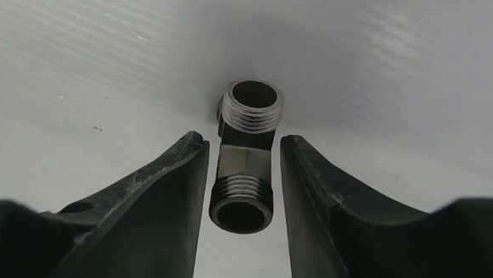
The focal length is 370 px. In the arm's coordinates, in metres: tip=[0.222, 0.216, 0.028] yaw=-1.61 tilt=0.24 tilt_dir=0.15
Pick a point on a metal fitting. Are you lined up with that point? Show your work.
Metal fitting: pixel (250, 102)
Where the gripper would land: (243, 135)
Error right in the picture ≈ 0.003 m
Error up in the picture ≈ 0.018 m
Picture right, in the arm's axes = (cos(yaw), sin(yaw)) = (cos(-1.61), sin(-1.61)) = (-0.039, -0.999)
Picture up, in the arm's axes = (-sin(yaw), cos(yaw)) = (0.999, -0.039)
Move = error right × picture right + error up × picture up = 0.003 × (-0.039, -0.999) + 0.018 × (0.999, -0.039) = (0.018, -0.004) m
Goal = tip + move = (0.222, 0.216) + (0.018, -0.004) = (0.240, 0.212) m
Distance to move = √(0.018² + (-0.004)²) = 0.018 m
Lined up (within 0.02 m)? 0.018 < 0.02, so yes
